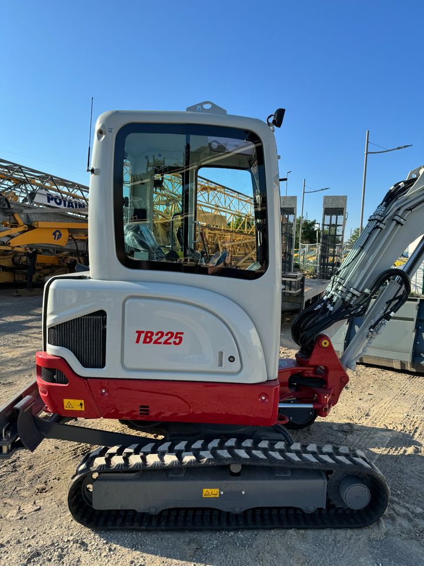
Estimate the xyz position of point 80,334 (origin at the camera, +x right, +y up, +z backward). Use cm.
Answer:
(-91, -36, -252)

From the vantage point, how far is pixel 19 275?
14.2 metres

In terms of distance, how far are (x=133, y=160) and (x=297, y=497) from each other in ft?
8.79

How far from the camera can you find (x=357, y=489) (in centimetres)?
263

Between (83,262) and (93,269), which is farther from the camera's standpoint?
(83,262)

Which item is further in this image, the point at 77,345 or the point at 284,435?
the point at 284,435

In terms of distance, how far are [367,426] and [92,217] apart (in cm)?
370

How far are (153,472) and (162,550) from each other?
1.56ft

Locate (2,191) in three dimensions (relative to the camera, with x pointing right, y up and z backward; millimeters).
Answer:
(-7789, 3398, -13461)

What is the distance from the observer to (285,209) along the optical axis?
1487 cm

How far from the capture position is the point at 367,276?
10.7ft

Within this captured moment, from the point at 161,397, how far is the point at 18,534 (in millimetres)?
1393

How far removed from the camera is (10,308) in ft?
33.6

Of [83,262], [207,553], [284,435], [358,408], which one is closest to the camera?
[207,553]

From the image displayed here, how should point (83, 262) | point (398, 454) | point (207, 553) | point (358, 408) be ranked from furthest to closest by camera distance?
1. point (83, 262)
2. point (358, 408)
3. point (398, 454)
4. point (207, 553)

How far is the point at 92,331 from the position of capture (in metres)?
2.51

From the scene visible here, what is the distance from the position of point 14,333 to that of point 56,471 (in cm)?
533

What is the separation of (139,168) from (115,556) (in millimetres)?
2626

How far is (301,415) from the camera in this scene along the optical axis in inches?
147

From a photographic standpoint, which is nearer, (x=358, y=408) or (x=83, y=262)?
(x=358, y=408)

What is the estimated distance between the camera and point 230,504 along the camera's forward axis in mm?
2592

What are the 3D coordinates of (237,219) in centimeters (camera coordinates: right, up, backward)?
(18, 45, -258)

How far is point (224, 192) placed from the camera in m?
2.60
